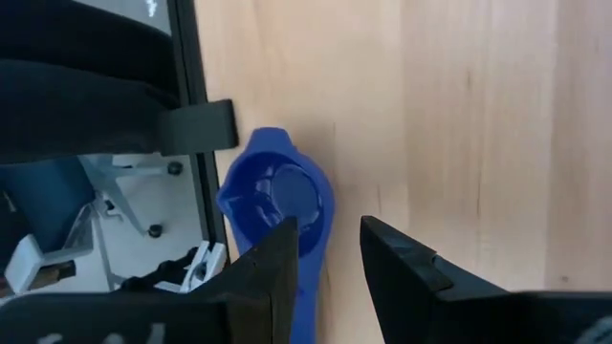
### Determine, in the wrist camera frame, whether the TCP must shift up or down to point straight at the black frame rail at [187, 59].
Up.

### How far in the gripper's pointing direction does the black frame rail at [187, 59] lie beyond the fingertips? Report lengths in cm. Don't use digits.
Nine centimetres.

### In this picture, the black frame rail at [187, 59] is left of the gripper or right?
Left.

